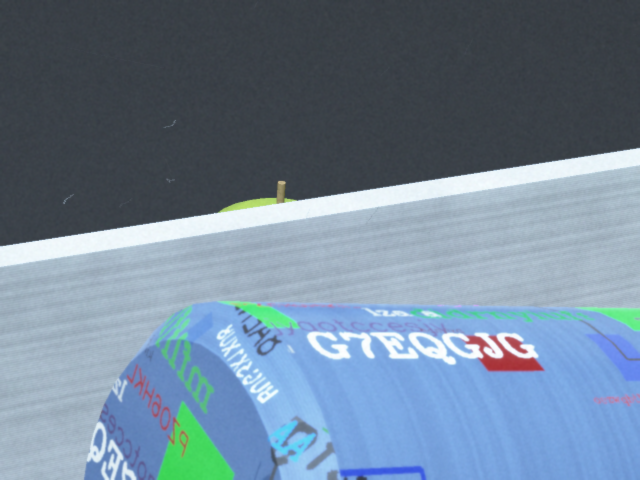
Query: Along the viewing direction, how far away is pixel (247, 410)?
(A) 132 mm (B) 516 mm (C) 261 mm
Result: C
Query: Find the distance between pixel (250, 251) and the camera.
(A) 416 mm (B) 257 mm
Result: A
Query: How far is pixel (99, 7) from where the picture was taken?
(A) 888 mm (B) 513 mm
Result: A
Query: What is the distance between the camera and pixel (23, 263)?
(A) 389 mm (B) 689 mm
Result: A
